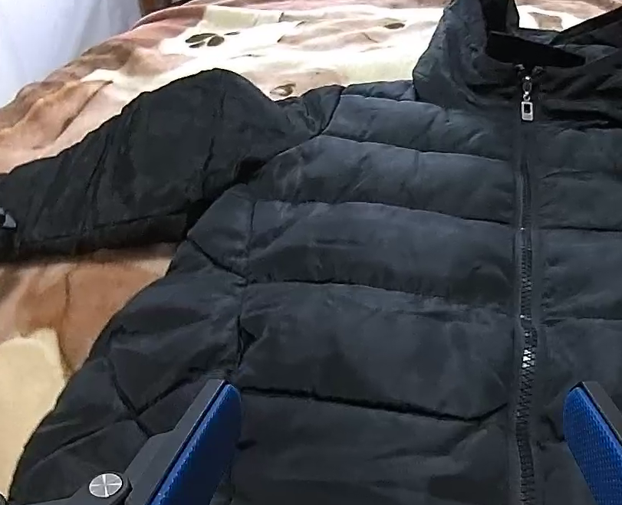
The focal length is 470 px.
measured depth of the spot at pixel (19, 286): 0.38 meters
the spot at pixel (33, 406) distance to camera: 0.27 meters
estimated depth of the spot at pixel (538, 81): 0.38 meters
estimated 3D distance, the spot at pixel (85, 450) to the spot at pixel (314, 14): 0.91 meters
